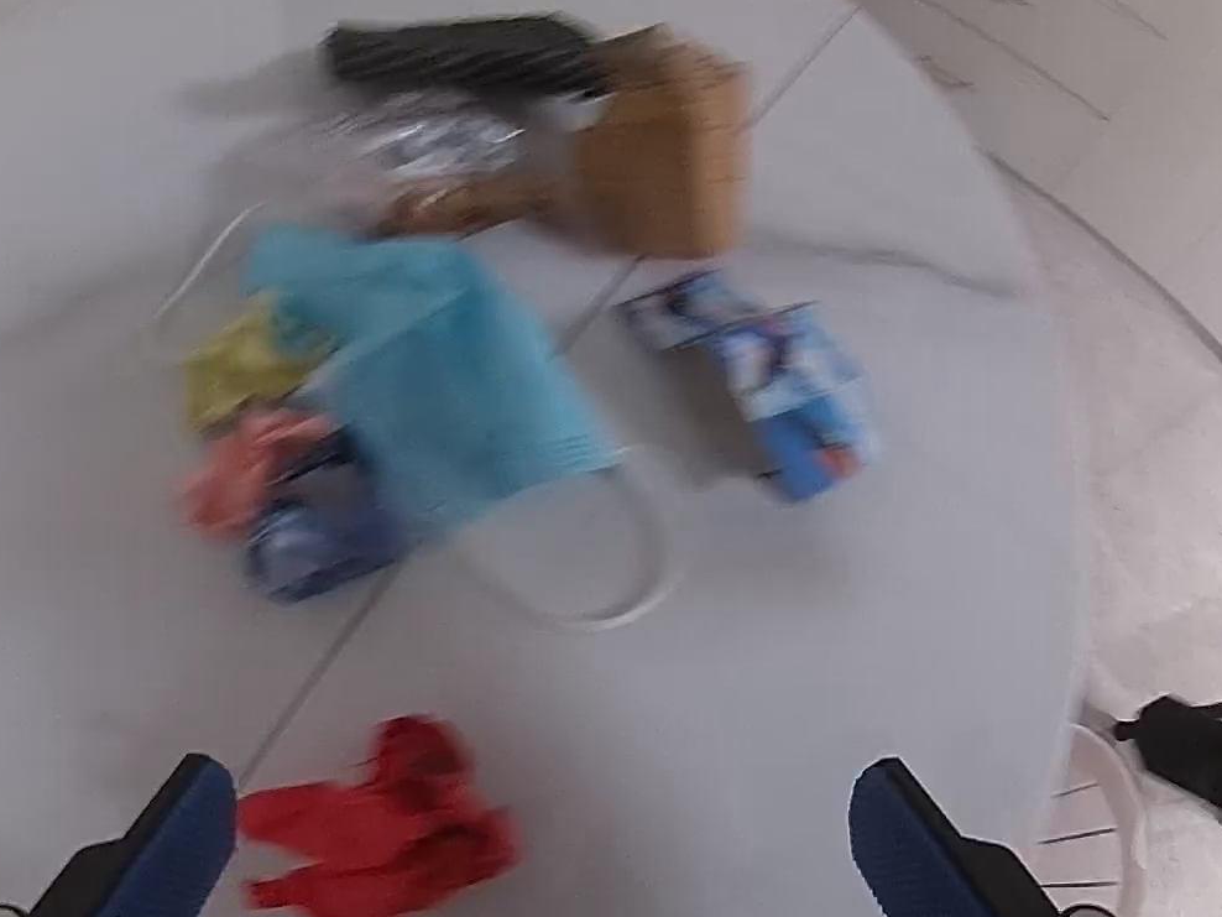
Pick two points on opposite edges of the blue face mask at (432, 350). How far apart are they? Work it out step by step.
True size ≈ 6.5 cm
Edges: (331, 414), (516, 298)
Size in pixels = √((516 - 331)² + (414 - 298)²) = 218 px
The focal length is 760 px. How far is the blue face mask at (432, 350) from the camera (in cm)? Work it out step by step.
Distance = focal length · true size / size in pixels = 760 · 6.5 / 218 = 22.7 cm
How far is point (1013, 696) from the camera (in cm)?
23.0
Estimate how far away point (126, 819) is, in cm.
18.4
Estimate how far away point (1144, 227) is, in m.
1.334
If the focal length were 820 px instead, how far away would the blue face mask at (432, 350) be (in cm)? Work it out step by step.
Distance = focal length · true size / size in pixels = 820 · 6.5 / 218 = 24.4 cm
